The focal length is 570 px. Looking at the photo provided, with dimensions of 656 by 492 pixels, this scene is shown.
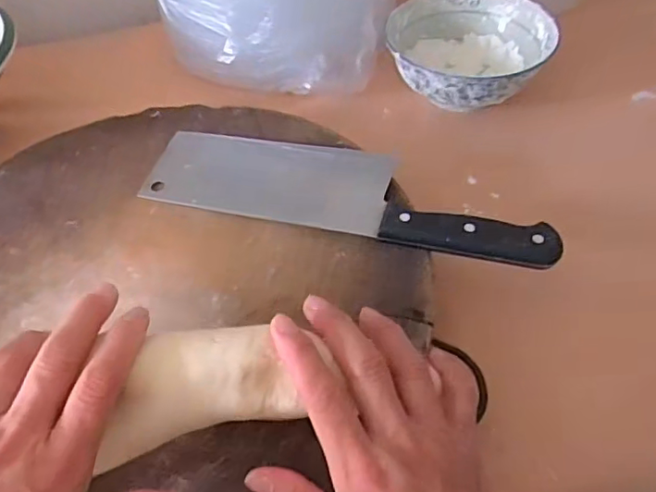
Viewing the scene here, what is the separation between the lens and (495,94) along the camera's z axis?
19.18 inches

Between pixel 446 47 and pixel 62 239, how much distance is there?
39.4 cm

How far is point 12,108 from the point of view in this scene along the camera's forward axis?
67.1cm

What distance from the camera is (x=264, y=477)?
26.6cm

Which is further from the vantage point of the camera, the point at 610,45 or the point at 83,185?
the point at 610,45

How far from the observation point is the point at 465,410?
0.938 feet

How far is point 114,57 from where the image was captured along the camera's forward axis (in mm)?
684

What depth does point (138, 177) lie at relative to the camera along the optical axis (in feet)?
1.430

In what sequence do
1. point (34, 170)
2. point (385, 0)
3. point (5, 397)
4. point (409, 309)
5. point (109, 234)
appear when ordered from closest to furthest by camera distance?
point (5, 397)
point (409, 309)
point (109, 234)
point (34, 170)
point (385, 0)

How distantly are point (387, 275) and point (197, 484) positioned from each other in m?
0.167

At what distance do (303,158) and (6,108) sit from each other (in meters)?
0.445

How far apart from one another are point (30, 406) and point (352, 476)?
140mm

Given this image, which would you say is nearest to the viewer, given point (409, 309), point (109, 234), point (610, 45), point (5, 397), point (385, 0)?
point (5, 397)

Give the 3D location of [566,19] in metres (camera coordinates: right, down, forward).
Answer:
(0.282, -0.268, 0.684)

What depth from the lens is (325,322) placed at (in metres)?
0.283

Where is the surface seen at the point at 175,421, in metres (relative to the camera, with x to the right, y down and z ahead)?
(-0.072, 0.083, 0.267)

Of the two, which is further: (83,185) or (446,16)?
(446,16)

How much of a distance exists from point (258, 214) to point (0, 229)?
0.613ft

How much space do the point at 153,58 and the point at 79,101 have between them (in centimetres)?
10.4

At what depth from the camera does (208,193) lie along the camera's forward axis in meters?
0.421

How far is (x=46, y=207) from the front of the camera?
0.415m

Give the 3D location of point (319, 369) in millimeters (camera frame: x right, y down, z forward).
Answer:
(-4, 57, 262)

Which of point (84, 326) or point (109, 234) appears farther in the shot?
point (109, 234)
